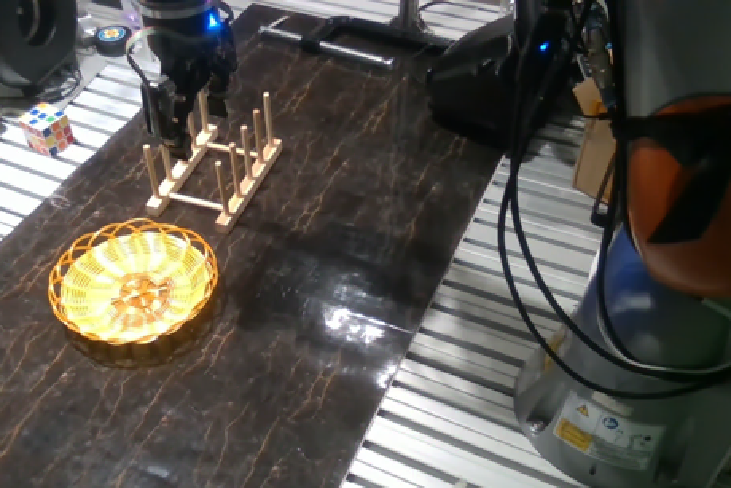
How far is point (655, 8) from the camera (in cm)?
45.6
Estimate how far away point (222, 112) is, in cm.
85.1
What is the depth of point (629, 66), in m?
0.495
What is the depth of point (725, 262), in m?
0.478
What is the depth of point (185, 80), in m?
0.743
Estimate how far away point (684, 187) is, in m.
0.476
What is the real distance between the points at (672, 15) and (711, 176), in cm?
10.3
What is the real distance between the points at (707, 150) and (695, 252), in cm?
6.8
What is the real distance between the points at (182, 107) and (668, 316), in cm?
49.1
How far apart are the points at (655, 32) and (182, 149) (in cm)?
47.4
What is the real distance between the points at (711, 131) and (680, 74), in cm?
4.0
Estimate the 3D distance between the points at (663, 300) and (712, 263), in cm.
5.0
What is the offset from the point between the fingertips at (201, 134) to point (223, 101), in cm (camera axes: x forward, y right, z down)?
0.9, 2.4, -4.0
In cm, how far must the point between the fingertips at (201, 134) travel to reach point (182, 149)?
5.2
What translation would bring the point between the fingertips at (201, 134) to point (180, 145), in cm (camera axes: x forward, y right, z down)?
-4.6, -1.6, 2.1
